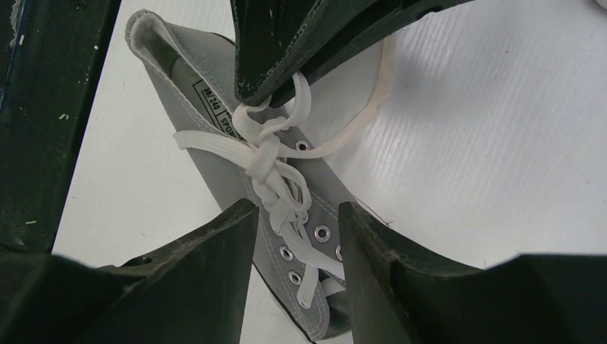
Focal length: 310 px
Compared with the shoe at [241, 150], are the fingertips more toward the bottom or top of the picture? bottom
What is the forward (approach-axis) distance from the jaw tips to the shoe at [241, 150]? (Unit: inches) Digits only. 0.8
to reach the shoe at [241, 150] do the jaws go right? no
